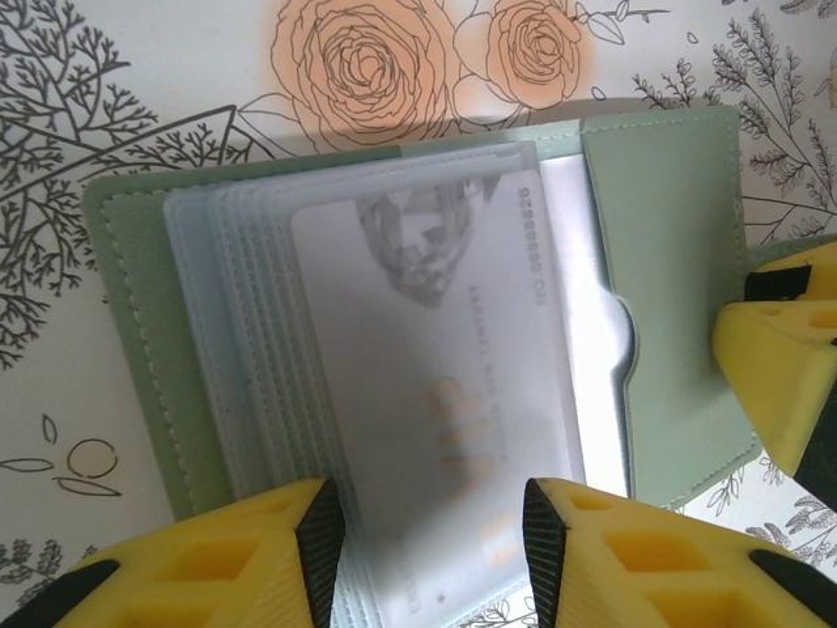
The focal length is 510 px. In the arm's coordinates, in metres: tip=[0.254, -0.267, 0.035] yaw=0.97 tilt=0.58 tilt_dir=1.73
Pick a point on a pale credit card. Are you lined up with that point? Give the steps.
Pale credit card: at (432, 327)
Going straight down, the gripper lands at: (414, 485)
Offset right in the image ≈ 0.004 m
Offset up in the image ≈ 0.031 m
Image right, in the arm's axes = (cos(yaw), sin(yaw)) = (cos(0.97), sin(0.97)) = (0.565, 0.825)
Image up, in the arm's axes = (-sin(yaw), cos(yaw)) = (-0.825, 0.565)
Move = offset right × image right + offset up × image up = 0.004 × (0.565, 0.825) + 0.031 × (-0.825, 0.565) = (-0.023, 0.021) m
New position = tip + move = (0.254, -0.267) + (-0.023, 0.021) = (0.231, -0.246) m
Length of the move = √((-0.023)² + 0.021²) = 0.031 m
Lined up (within 0.02 m)? 0.031 ≥ 0.02, so no
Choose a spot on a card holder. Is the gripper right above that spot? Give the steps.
Card holder: at (137, 340)
Going straight down, the gripper lands at: (414, 485)
Offset right in the image ≈ -0.048 m
Offset up in the image ≈ 0.030 m
Image right, in the arm's axes = (cos(yaw), sin(yaw)) = (cos(0.97), sin(0.97)) = (0.565, 0.825)
Image up, in the arm's axes = (-sin(yaw), cos(yaw)) = (-0.825, 0.565)
Move = offset right × image right + offset up × image up = -0.048 × (0.565, 0.825) + 0.030 × (-0.825, 0.565) = (-0.052, -0.023) m
New position = tip + move = (0.254, -0.267) + (-0.052, -0.023) = (0.202, -0.290) m
Length of the move = √((-0.052)² + (-0.023)²) = 0.057 m
Lined up (within 0.02 m)? 0.057 ≥ 0.02, so no
